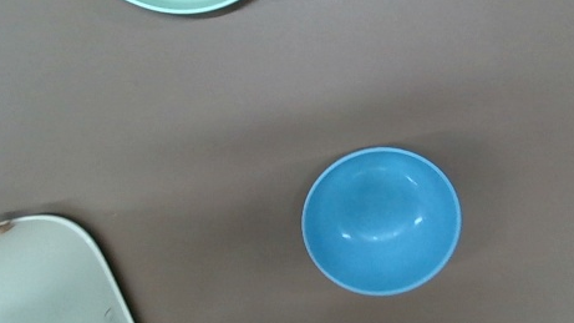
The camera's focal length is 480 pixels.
> The medium-blue bowl seen at (381, 213) lands on which side, left or right, if the image is flipped side-to-side?
Options: left | right
left
> Which side should I shove the medium-blue bowl seen at (381, 213) from, left or right, so it slides out of the frame across the more distant side edge?
Options: right | left
right
